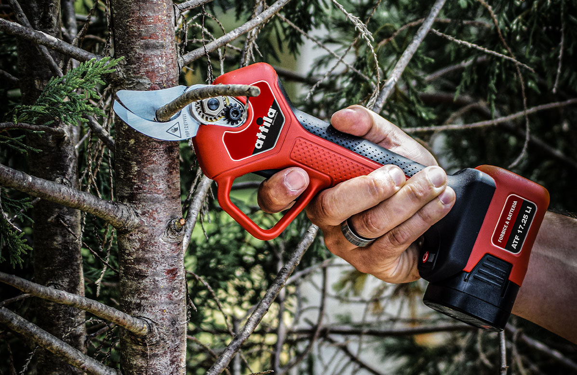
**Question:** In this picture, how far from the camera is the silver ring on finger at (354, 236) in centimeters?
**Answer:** 38.1cm

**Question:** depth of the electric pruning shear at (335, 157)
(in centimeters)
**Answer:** 35.7cm

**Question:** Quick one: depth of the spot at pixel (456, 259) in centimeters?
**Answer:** 36.8cm

